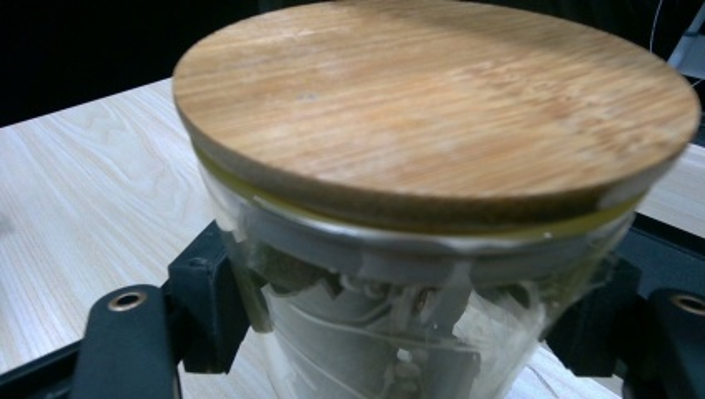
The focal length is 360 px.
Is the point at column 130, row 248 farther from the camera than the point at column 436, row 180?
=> Yes.
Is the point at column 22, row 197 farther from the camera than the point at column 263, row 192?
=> Yes.
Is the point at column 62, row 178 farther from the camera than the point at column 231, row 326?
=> Yes.
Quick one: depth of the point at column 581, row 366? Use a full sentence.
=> The distance from the camera to the point at column 581, row 366 is 7.2 cm.
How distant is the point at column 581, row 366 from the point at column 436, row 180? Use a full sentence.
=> The distance of the point at column 436, row 180 from the point at column 581, row 366 is about 6.0 cm.
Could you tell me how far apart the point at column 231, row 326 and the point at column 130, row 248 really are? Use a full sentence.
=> As the crow flies, the point at column 231, row 326 to the point at column 130, row 248 is 18.8 cm.
